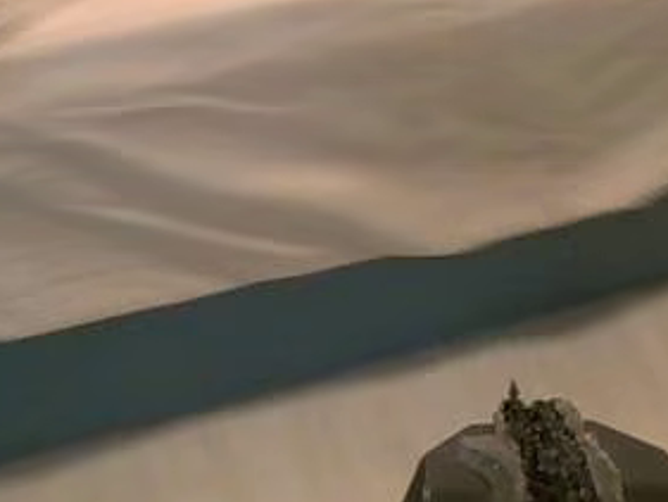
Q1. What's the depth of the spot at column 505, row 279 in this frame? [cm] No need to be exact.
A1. 87 cm, roughly.

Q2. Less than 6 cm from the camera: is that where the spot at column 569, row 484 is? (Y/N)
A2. N

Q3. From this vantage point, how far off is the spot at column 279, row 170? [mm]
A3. It's 690 mm away.

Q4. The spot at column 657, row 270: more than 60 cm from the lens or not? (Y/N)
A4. Y

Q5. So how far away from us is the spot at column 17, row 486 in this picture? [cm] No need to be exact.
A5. 89 cm from the camera.

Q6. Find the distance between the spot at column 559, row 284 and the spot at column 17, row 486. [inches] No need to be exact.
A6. Straight line: 21 in.

